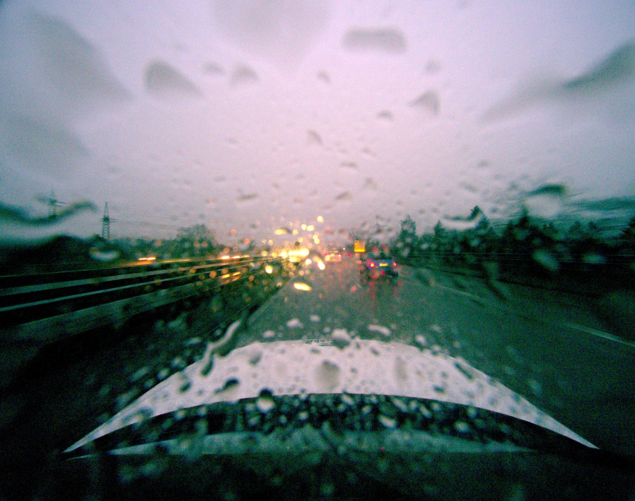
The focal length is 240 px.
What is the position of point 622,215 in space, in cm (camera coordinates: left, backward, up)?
(-1744, -1378, 194)

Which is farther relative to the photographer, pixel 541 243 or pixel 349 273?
pixel 349 273

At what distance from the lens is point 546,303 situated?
22.1 feet

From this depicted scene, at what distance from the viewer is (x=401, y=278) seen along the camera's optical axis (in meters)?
11.6

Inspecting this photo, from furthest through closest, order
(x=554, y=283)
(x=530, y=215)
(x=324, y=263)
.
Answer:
(x=324, y=263), (x=530, y=215), (x=554, y=283)

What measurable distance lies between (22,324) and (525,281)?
1419 cm

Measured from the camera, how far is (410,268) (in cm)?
1159

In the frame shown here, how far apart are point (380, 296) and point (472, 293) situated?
166 inches

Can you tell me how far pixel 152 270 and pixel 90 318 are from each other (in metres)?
1.77

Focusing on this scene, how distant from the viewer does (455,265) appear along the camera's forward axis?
16047 mm

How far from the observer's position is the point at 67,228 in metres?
30.6

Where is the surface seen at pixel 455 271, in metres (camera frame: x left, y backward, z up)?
(-8.83, -15.66, -1.44)

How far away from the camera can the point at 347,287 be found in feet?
231

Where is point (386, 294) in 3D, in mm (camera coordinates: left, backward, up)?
(-3098, -11473, -2178)

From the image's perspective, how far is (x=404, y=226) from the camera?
38.2 ft

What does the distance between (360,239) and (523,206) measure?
52.2 m

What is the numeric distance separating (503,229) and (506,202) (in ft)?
9.15

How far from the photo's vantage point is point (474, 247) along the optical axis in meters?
21.4

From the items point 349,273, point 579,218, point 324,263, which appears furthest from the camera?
point 349,273

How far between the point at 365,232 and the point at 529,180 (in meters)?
53.2

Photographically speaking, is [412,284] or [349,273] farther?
[349,273]

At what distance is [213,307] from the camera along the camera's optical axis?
5.98 metres
